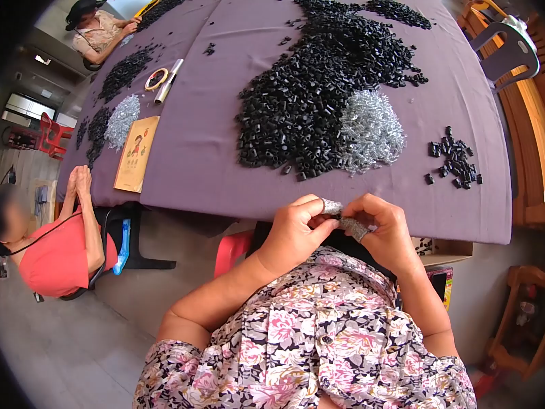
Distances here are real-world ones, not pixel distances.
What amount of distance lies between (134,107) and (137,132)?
13.1cm

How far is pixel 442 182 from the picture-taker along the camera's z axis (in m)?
0.299

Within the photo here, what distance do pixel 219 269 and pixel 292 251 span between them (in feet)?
0.708

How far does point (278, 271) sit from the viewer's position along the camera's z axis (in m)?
0.261

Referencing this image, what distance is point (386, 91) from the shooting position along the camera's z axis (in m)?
0.342

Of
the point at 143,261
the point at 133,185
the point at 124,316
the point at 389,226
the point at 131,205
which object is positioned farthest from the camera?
the point at 124,316

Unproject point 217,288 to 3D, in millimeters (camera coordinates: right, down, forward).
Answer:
(-84, 123, 287)

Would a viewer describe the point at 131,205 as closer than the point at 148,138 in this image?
No

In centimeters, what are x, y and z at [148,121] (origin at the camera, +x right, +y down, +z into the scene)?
(-35.0, -23.4, 47.7)

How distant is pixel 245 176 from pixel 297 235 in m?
0.169

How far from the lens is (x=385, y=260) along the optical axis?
239 millimetres

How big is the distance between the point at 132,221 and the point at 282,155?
0.717 metres

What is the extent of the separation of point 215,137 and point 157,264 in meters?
0.874

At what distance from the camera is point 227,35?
45.6 cm

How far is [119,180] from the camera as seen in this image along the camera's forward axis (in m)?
0.484

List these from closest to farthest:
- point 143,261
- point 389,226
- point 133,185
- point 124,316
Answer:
point 389,226, point 133,185, point 143,261, point 124,316

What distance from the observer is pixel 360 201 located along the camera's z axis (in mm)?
257

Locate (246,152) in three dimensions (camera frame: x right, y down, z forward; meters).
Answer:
(-0.049, -0.097, 0.378)

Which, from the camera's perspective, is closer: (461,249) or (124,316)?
(461,249)

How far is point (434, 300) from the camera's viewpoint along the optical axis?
0.229m

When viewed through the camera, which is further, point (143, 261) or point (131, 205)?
point (143, 261)

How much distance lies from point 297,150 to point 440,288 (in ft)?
2.682

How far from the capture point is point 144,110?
52.4 centimetres
